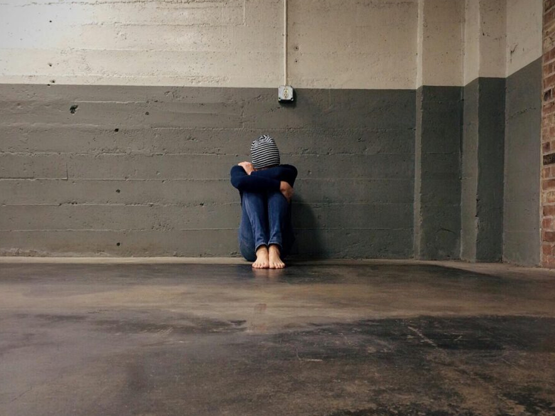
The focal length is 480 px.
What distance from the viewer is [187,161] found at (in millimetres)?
4330

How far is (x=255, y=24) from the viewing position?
435 centimetres

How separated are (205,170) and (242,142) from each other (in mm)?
417

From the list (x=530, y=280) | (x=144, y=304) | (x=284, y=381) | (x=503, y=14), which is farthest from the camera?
(x=503, y=14)

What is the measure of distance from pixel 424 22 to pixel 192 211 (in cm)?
266

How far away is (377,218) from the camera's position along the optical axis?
4.35 meters

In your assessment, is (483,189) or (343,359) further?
(483,189)

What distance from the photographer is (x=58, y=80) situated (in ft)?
14.2

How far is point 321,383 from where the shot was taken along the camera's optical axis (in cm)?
103

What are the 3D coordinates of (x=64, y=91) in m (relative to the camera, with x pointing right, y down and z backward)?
(-1.91, -1.04, -4.32)

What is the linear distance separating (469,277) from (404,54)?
231cm

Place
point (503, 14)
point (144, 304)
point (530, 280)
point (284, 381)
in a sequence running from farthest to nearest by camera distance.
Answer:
point (503, 14) > point (530, 280) > point (144, 304) > point (284, 381)

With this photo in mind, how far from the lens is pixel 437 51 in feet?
14.0

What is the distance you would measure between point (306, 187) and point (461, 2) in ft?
6.98

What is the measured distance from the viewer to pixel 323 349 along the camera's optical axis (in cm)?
128

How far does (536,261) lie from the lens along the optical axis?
11.7 ft

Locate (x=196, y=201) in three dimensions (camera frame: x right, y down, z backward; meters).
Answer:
(-0.72, -0.06, -4.32)

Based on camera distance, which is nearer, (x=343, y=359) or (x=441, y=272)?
(x=343, y=359)

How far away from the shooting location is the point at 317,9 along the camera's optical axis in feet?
14.3

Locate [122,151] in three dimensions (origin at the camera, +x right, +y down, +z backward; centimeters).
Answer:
(-139, -51, -432)

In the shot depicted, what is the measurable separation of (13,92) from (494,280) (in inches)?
165

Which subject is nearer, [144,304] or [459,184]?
[144,304]

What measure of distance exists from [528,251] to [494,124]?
3.61 feet
